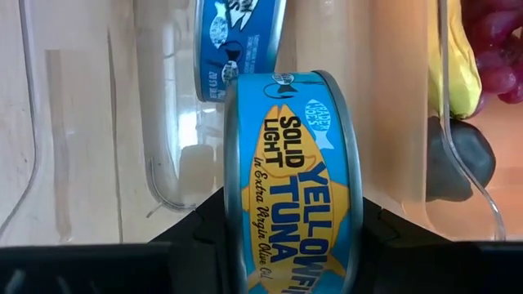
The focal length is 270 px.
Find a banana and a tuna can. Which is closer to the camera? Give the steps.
Banana: pixel (463, 76), depth: about 14.9 cm
Tuna can: pixel (295, 198), depth: about 6.8 cm
Depths: 6.8 < 14.9
Answer: tuna can
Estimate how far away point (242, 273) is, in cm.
7.2
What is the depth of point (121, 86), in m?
0.185
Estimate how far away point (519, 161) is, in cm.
19.7
